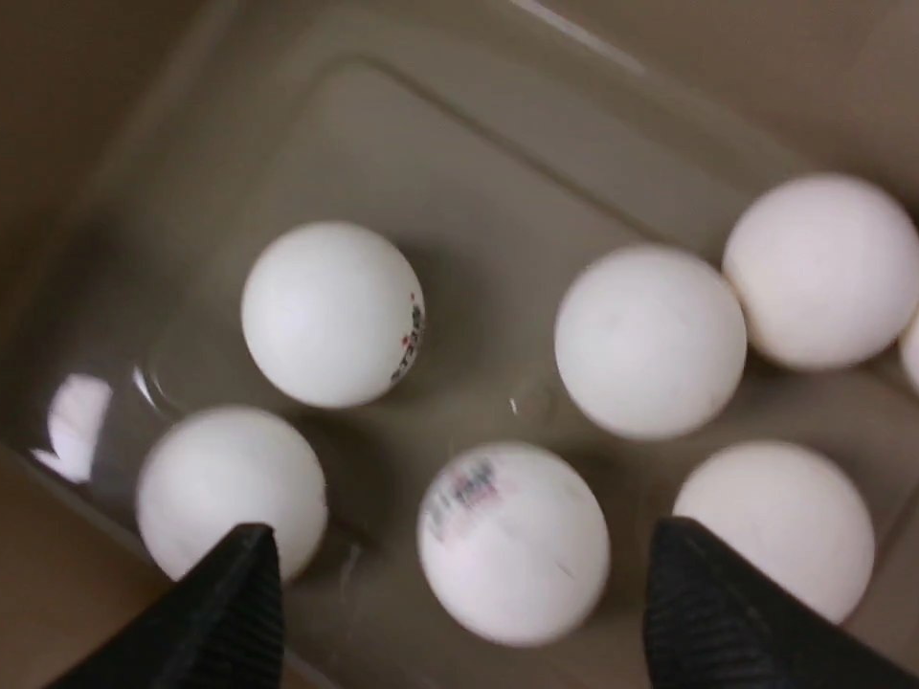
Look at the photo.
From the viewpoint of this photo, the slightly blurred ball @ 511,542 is 7 inches away.
